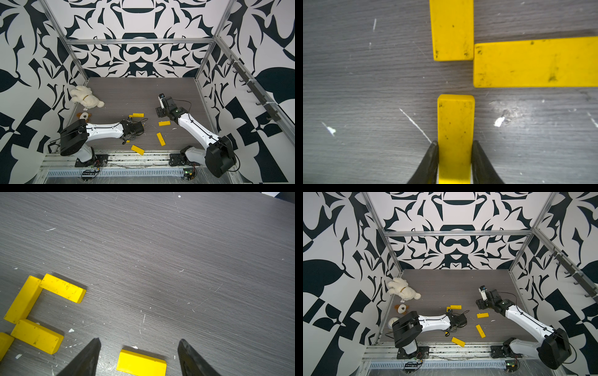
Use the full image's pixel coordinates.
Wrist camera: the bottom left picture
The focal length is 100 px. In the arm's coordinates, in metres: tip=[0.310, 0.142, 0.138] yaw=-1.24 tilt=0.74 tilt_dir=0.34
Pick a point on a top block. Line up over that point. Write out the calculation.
Top block: pixel (62, 288)
Where the gripper would land: (144, 327)
Gap right in the image: about -0.175 m
Gap up in the image: about 0.073 m
Image right, in the arm's axes = (cos(yaw), sin(yaw)) = (cos(-1.24), sin(-1.24)) = (0.325, -0.946)
Image up, in the arm's axes = (-sin(yaw), cos(yaw)) = (0.946, 0.325)
Move = gap right * image right + gap up * image up = -0.175 * (0.325, -0.946) + 0.073 * (0.946, 0.325) = (0.012, 0.189) m
Goal = tip + move = (0.310, 0.142) + (0.012, 0.189) = (0.322, 0.331) m
Length of the move = sqrt(0.012^2 + 0.189^2) = 0.189 m
Lined up before moving (within 0.02 m)? 0.189 >= 0.02, so no
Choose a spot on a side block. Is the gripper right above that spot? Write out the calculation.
Side block: pixel (22, 300)
Where the gripper would land: (144, 327)
Gap right in the image: about -0.251 m
Gap up in the image: about 0.048 m
Image right, in the arm's axes = (cos(yaw), sin(yaw)) = (cos(-1.24), sin(-1.24)) = (0.325, -0.946)
Image up, in the arm's axes = (-sin(yaw), cos(yaw)) = (0.946, 0.325)
Move = gap right * image right + gap up * image up = -0.251 * (0.325, -0.946) + 0.048 * (0.946, 0.325) = (-0.036, 0.253) m
Goal = tip + move = (0.310, 0.142) + (-0.036, 0.253) = (0.274, 0.395) m
Length of the move = sqrt((-0.036)^2 + 0.253^2) = 0.256 m
Lined up (within 0.02 m)? 0.256 >= 0.02, so no
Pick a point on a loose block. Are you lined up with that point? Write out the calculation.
Loose block: pixel (141, 363)
Where the gripper would land: (144, 327)
Gap right in the image: about -0.004 m
Gap up in the image: about -0.056 m
Image right, in the arm's axes = (cos(yaw), sin(yaw)) = (cos(-1.24), sin(-1.24)) = (0.325, -0.946)
Image up, in the arm's axes = (-sin(yaw), cos(yaw)) = (0.946, 0.325)
Move = gap right * image right + gap up * image up = -0.004 * (0.325, -0.946) + (-0.056) * (0.946, 0.325) = (-0.054, -0.014) m
Goal = tip + move = (0.310, 0.142) + (-0.054, -0.014) = (0.256, 0.128) m
Length of the move = sqrt((-0.054)^2 + (-0.014)^2) = 0.056 m
Lined up (within 0.02 m)? 0.056 >= 0.02, so no
